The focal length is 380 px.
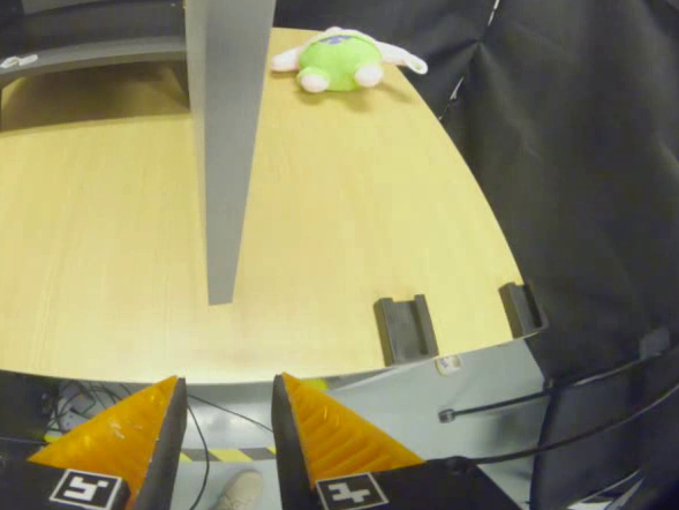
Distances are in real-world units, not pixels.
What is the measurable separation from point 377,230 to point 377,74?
23.6 centimetres

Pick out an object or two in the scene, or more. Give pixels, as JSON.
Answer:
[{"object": "cabinet door", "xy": [232, 45]}]

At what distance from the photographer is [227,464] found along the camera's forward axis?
2.891 ft

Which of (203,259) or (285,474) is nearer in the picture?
(285,474)

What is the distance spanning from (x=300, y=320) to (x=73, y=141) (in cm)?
34.0

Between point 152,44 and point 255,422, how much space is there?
1056 millimetres

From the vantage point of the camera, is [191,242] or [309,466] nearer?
[309,466]

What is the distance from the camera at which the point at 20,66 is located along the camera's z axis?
9.24 inches

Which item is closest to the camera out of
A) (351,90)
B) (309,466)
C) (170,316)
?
(309,466)

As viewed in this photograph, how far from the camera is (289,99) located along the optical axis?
45.3cm

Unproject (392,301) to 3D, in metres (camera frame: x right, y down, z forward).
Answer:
(0.049, 0.047, 0.329)

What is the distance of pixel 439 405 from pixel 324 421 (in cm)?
122.6

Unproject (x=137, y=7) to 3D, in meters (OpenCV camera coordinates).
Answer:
(-0.263, -0.422, 0.369)

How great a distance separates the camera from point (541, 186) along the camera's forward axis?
3.237 ft

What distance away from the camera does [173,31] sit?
32.6 centimetres

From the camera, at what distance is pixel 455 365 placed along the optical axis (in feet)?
4.007

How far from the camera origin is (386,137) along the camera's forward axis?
0.465 m

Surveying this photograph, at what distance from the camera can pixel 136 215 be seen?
30.5cm
